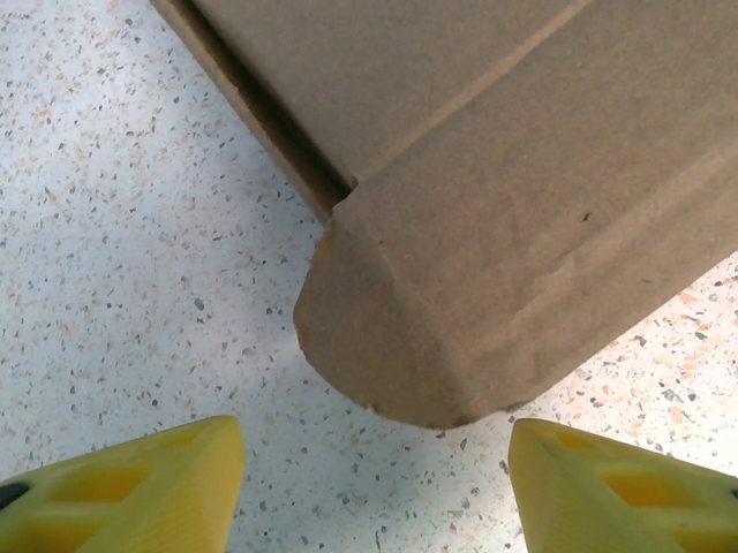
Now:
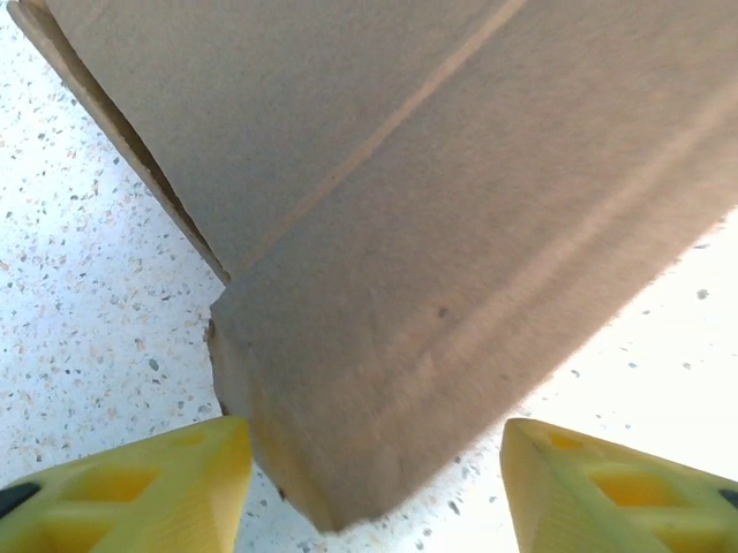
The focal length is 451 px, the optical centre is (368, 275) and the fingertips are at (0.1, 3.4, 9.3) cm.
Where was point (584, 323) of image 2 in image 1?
[730, 234]
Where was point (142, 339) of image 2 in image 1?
[189, 277]
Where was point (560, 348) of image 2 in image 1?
[705, 256]
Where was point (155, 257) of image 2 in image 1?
[209, 197]
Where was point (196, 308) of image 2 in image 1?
[248, 250]
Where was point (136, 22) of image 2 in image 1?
out of view
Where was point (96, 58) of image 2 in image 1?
out of view
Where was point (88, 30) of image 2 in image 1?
out of view
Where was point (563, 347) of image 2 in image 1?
[707, 255]
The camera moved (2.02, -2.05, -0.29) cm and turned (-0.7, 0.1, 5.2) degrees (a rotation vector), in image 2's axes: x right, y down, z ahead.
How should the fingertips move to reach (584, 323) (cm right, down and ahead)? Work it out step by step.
Same point in image 1: (730, 234)
Lens distortion: small
Corrected for the turn = (730, 234) rotated by (0.7, -0.1, -5.2) degrees = (724, 196)
Shift in x = 724 − 584 = 140 px
Pixels from centre = 724 − 368 = 356 px
Depth = (focal length × move right − pixels from centre × move ahead) / shift = (451 × 2.02 − 356 × (-0.29)) / 140 = (911.02 − (-103.24)) / 140 = 1014.26 / 140 = 7.2 cm
Right of the camera = (x − centre x) × depth / focal length = (584 − 368) × 7.2 / 451 = 3.4 cm
Down from the camera = (y − centre y) × depth / focal length = (323 − 275) × 7.2 / 451 = 0.8 cm
From the fingertips = (right, down, depth) − fingertips = (3.4, 0.8, 7.2) − (0.1, 3.4, 9.3) = (3.3, -2.6, -2.1) cm
Would the fingertips close on that exact spot? no
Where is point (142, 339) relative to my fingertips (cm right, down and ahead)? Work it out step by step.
Same point in image 1: (189, 277)
Lens distortion: small
Corrected for the turn = (189, 277) rotated by (0.7, -0.1, -5.2) degrees = (189, 288)
Shift in y = 288 − 339 = -51 px
Pixels from centre = 288 − 275 = 13 px
Depth = (focal length × move down − pixels from centre × move ahead) / shift = (451 × (-2.05) − 13 × (-0.29)) / (-51) = (-924.55 − (-3.77)) / (-51) = -920.78 / (-51) = 18.1 cm
Right of the camera = (x − centre x) × depth / focal length = (142 − 368) × 18.1 / 451 = -9.1 cm
Down from the camera = (y − centre y) × depth / focal length = (339 − 275) × 18.1 / 451 = 2.6 cm
From the fingertips = (right, down, depth) − fingertips = (-9.1, 2.6, 18.1) − (0.1, 3.4, 9.3) = (-9.2, -0.8, 8.8) cm
Would the fingertips close on that exact spot? no
